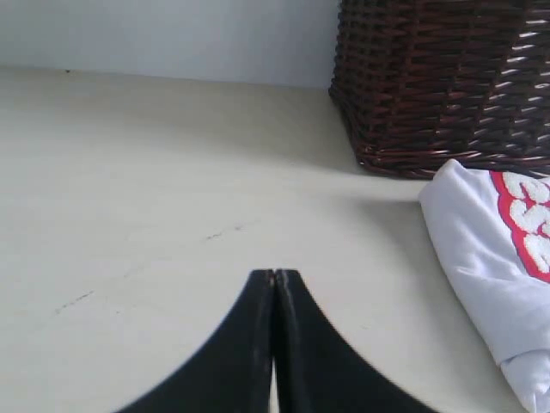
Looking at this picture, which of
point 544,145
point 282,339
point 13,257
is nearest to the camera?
point 282,339

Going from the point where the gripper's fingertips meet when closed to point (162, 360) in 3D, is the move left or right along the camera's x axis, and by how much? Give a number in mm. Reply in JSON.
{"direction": "left", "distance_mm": 71}

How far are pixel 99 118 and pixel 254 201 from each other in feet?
0.80

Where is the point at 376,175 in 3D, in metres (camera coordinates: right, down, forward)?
(0.113, -0.012, 0.462)

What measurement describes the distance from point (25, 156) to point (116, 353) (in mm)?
269

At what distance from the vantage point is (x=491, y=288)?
285mm

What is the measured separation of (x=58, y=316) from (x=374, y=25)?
0.38 m

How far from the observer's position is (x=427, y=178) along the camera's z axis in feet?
1.49

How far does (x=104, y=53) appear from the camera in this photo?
0.62 m

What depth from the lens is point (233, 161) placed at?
18.33 inches

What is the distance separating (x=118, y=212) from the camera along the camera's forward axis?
14.93 inches

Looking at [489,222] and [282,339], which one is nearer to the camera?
[282,339]

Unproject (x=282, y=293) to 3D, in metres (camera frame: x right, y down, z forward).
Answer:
(0.002, 0.025, 0.099)

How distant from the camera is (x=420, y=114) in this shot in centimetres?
41.5

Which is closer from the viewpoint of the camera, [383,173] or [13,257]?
[13,257]

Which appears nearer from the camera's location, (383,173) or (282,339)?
(282,339)

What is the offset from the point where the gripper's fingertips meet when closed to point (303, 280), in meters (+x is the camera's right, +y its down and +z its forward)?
(0.022, 0.040, 0.206)

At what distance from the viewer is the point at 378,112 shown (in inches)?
16.70

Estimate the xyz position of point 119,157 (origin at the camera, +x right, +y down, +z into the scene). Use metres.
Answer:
(-0.164, -0.031, 0.453)

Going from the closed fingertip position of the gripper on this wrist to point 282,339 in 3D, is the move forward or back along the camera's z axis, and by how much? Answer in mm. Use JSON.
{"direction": "back", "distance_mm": 29}

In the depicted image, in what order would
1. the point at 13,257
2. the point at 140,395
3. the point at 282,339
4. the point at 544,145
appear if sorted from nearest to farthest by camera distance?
1. the point at 282,339
2. the point at 140,395
3. the point at 13,257
4. the point at 544,145

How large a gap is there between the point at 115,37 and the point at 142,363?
19.44 inches

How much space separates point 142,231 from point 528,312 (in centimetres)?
28.7

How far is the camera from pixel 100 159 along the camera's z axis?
1.467 feet

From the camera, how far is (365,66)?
447mm

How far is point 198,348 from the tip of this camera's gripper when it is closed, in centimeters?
17.9
